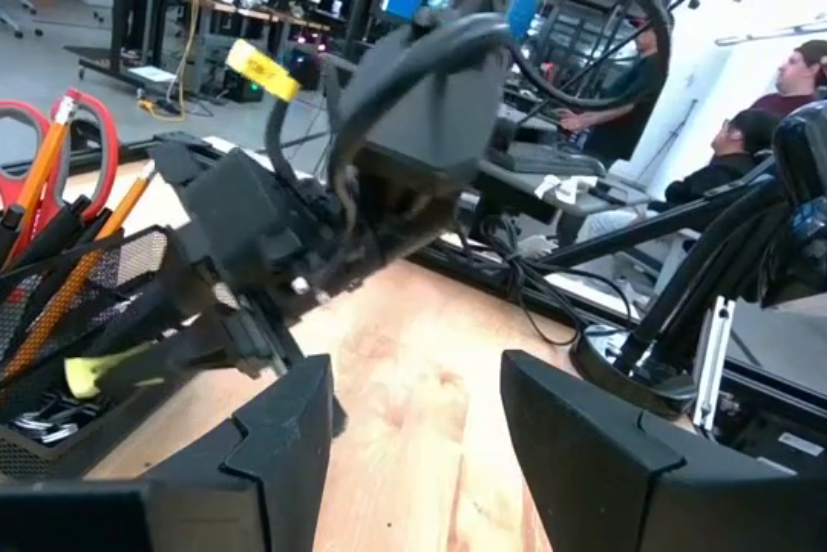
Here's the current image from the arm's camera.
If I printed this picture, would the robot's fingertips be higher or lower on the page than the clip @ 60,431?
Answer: higher
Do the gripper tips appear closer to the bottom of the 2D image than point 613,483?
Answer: no
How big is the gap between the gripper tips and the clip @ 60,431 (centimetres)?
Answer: 21.1
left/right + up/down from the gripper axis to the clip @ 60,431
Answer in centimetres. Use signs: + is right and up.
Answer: -15.9, -9.4
